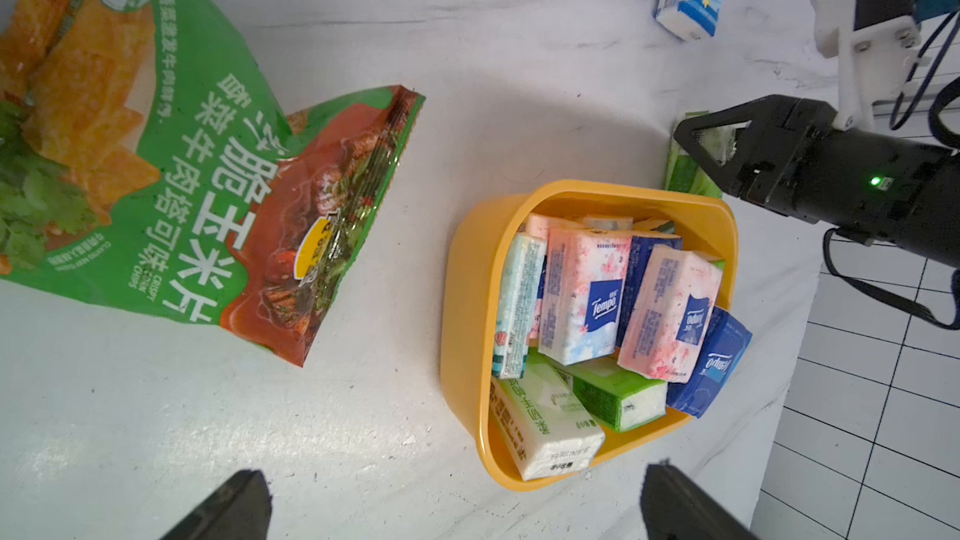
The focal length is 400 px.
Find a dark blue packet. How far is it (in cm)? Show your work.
Position in the image: (712, 364)
Endpoints: (680, 411), (736, 320)
Size in pixels = √((736 - 680)² + (411 - 320)²) = 107 px
Actual size ≈ 7.0 cm
Depth = focal length · actual size / size in pixels = 400 · 7.0 / 107 = 26.2 cm
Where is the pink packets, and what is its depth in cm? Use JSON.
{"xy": [585, 296], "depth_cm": 23.1}
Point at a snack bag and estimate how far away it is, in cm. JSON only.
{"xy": [151, 148], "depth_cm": 12.4}
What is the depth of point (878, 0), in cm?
22.1
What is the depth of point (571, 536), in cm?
37.0
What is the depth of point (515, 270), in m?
0.210
